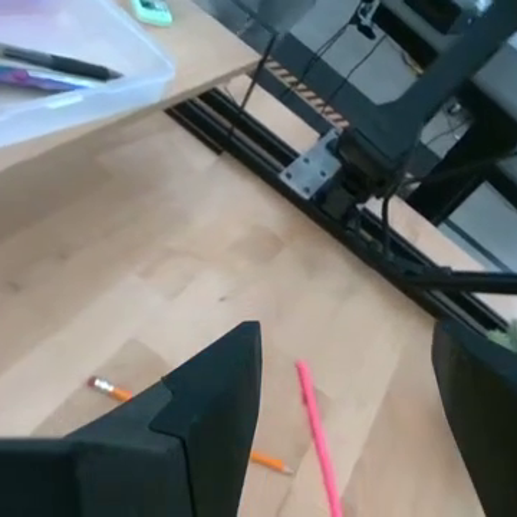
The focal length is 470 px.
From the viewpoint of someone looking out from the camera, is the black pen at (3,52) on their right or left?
Left.
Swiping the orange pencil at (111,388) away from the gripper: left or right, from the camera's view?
Left.
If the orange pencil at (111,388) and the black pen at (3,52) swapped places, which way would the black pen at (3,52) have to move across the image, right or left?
Right.
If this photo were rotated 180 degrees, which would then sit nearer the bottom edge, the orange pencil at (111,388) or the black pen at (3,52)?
The black pen.
